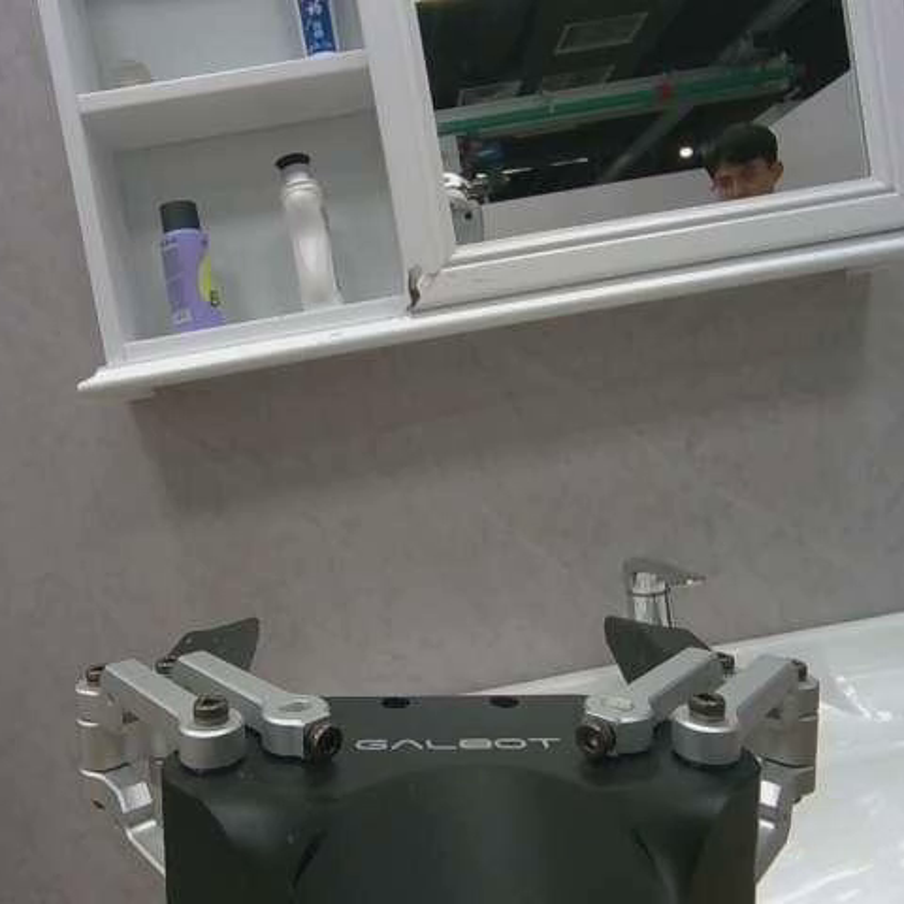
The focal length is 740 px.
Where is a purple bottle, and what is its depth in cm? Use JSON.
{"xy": [193, 296], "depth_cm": 66.3}
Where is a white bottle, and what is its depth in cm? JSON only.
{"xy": [302, 189], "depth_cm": 66.8}
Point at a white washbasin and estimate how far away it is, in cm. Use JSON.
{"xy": [895, 827], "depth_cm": 63.3}
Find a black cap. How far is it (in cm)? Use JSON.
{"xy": [179, 215], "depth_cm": 66.2}
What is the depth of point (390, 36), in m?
0.636
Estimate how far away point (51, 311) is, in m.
0.749
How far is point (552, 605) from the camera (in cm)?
77.8
